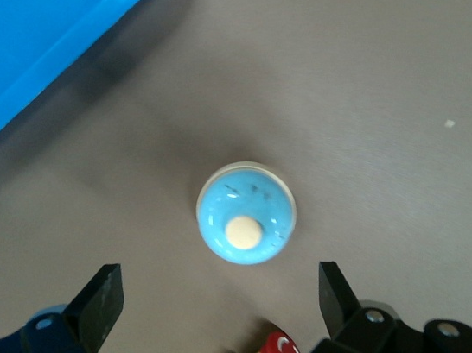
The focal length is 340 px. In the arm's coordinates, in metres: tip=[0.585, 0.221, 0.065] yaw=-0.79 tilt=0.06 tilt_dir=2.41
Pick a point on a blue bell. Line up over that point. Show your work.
Blue bell: at (246, 211)
Going straight down, the gripper lands at: (225, 245)
Offset right in the image: about 0.013 m
Offset up in the image: about 0.020 m
Image right, in the arm's axes = (cos(yaw), sin(yaw)) = (cos(-0.79), sin(-0.79)) = (0.704, -0.710)
Image up, in the arm's axes = (-sin(yaw), cos(yaw)) = (0.710, 0.704)
Move = offset right * image right + offset up * image up = 0.013 * (0.704, -0.710) + 0.020 * (0.710, 0.704) = (0.023, 0.005) m
Goal = tip + move = (0.585, 0.221) + (0.023, 0.005) = (0.608, 0.226) m
Distance to move = sqrt(0.023^2 + 0.005^2) = 0.024 m
Lined up already (within 0.02 m)? 0.024 >= 0.02, so no
